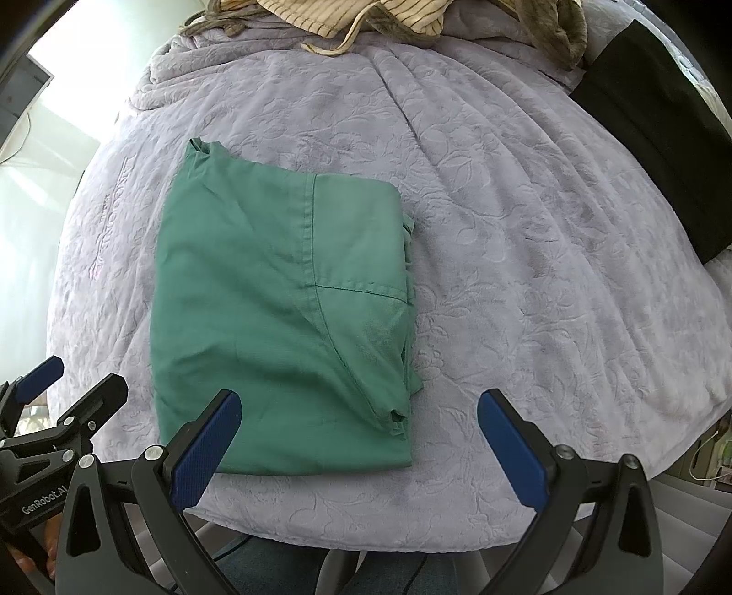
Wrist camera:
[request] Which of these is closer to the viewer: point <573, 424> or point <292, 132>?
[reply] point <573, 424>
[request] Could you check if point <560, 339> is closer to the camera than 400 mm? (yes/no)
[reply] yes
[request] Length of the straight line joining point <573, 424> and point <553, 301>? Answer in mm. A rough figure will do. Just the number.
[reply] 125
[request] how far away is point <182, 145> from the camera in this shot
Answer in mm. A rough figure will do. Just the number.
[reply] 341
